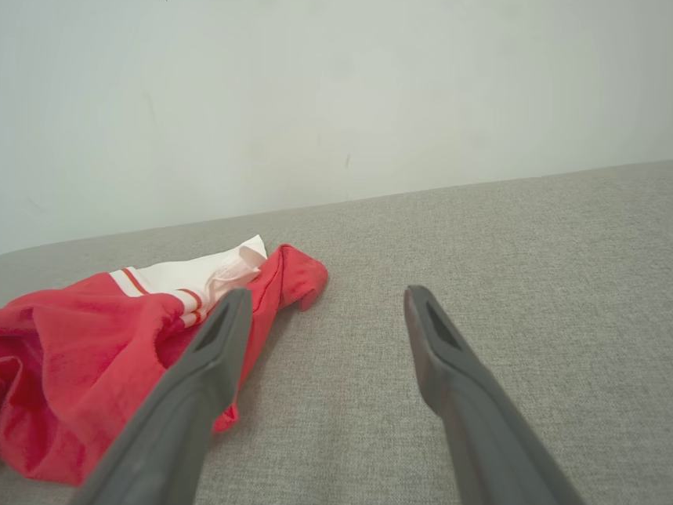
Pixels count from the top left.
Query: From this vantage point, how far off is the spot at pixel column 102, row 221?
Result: 0.709 m
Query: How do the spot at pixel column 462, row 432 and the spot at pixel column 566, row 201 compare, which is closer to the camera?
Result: The spot at pixel column 462, row 432
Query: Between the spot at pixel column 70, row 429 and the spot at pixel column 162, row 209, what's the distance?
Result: 0.551 m
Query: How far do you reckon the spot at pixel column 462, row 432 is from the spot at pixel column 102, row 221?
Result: 0.791 m
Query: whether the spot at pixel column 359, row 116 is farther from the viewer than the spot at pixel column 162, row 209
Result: No
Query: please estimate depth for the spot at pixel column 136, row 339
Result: 0.204 m
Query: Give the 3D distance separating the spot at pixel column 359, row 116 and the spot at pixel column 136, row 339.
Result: 0.436 m
